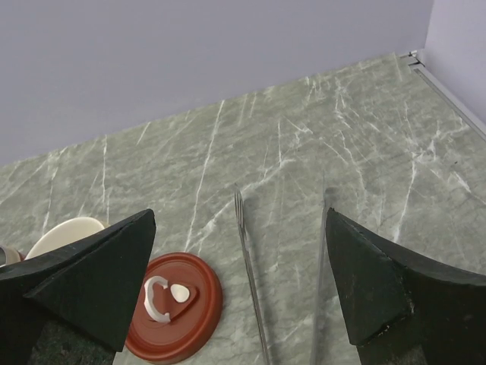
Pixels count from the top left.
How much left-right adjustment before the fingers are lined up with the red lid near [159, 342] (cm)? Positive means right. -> -8.4
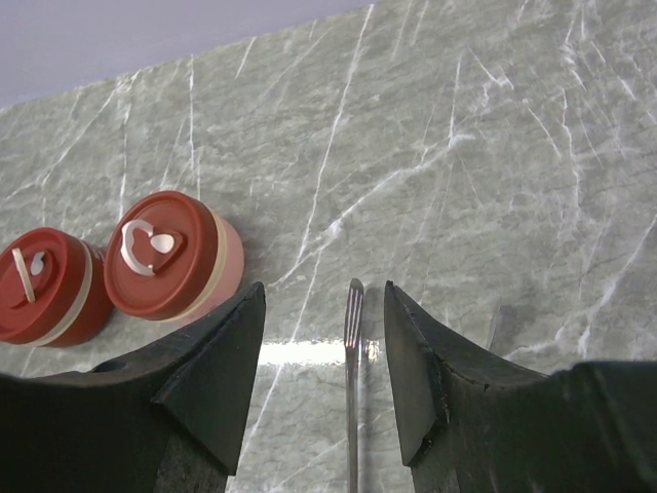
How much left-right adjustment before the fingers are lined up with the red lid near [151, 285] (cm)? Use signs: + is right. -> -15.3
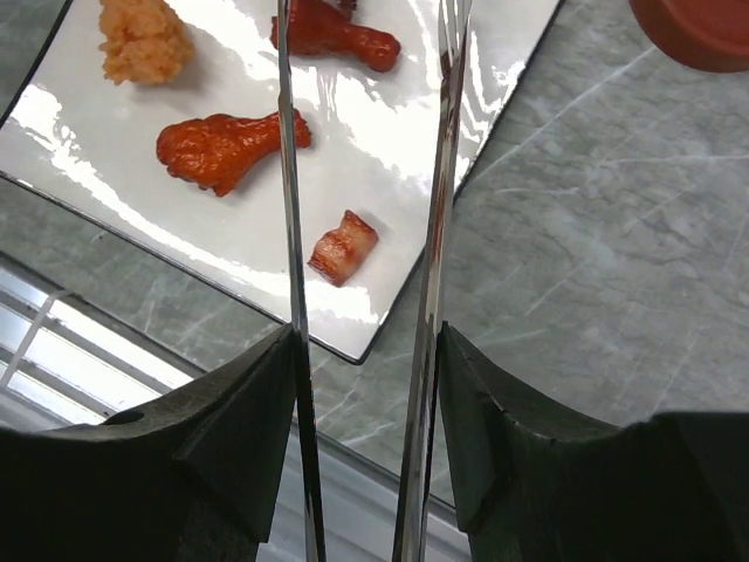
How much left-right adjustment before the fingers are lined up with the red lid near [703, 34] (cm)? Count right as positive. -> +16.5
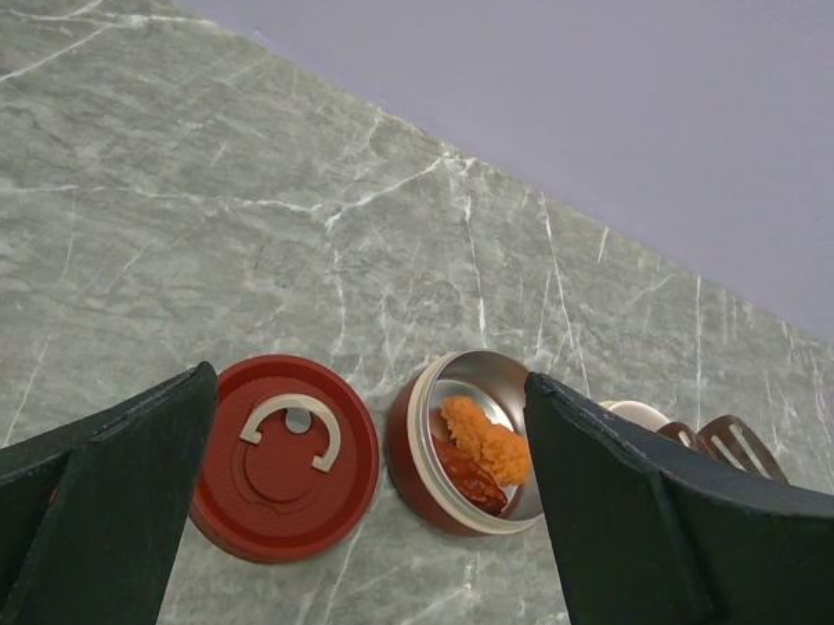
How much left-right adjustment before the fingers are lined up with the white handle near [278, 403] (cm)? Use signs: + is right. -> -5.8
